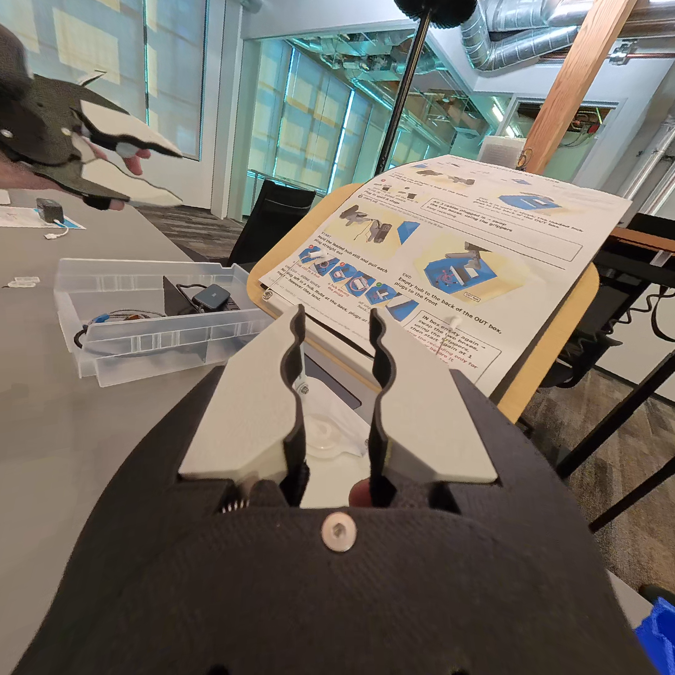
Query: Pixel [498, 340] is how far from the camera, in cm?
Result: 25.4 cm or so.
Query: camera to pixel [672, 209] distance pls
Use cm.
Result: I'd estimate 282.9 cm.
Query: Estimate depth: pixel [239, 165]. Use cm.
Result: It's about 474.2 cm away.
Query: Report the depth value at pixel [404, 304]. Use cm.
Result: 29.6 cm from the camera.
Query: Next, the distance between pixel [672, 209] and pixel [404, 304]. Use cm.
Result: It comes to 432.6 cm.
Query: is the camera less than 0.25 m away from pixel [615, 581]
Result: no
